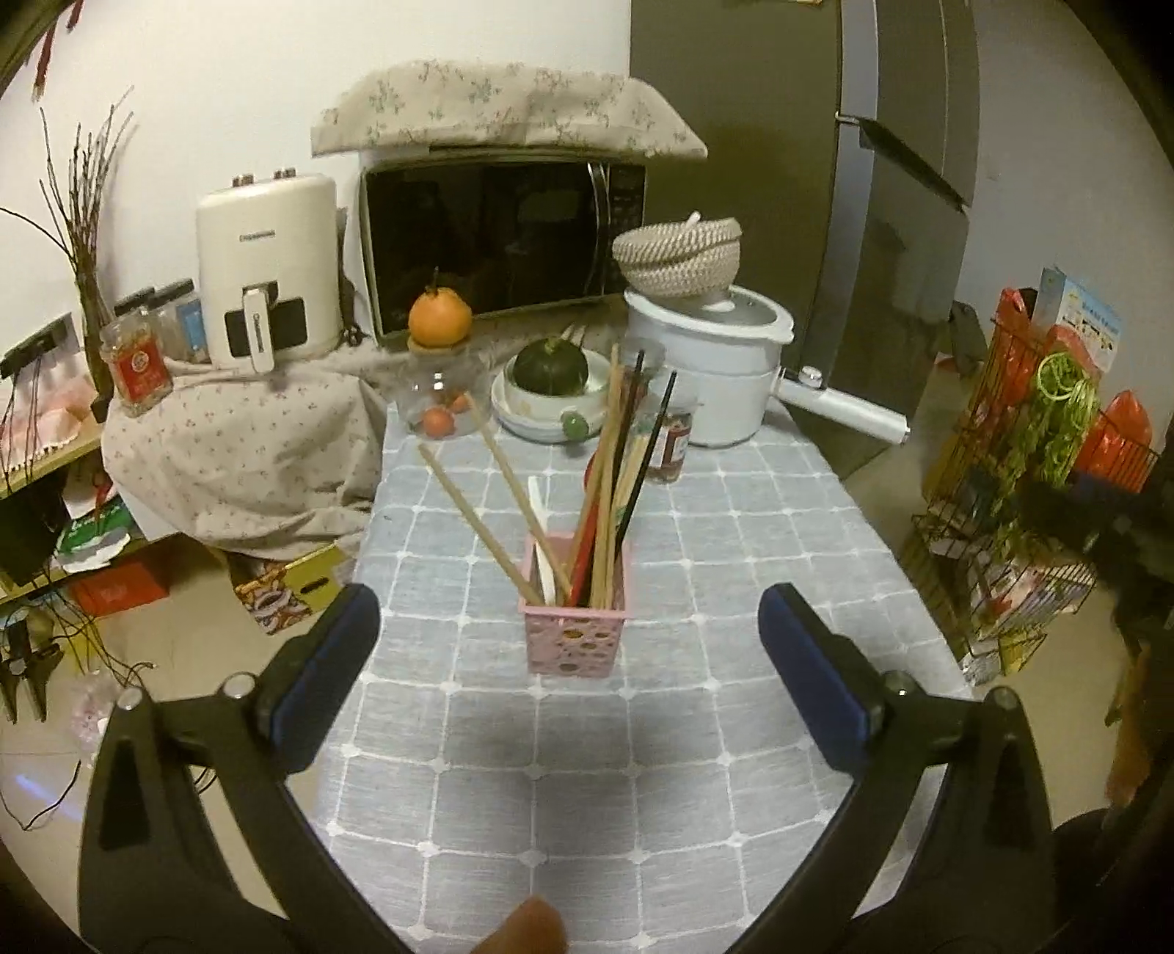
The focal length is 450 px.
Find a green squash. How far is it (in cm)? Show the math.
Pixel: (552, 365)
Opposite edges: (513, 364), (587, 369)
Size in the image = √((587 - 513)² + (369 - 364)²) = 74 px
Physical size ≈ 9.8 cm
Distance from the camera = focal length · physical size / size in the image = 450 · 9.8 / 74 = 59.6 cm
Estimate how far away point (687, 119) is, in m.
0.70
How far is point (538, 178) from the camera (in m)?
0.56
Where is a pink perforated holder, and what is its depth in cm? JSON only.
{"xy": [569, 641], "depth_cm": 30.5}
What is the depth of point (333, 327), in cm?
62.0
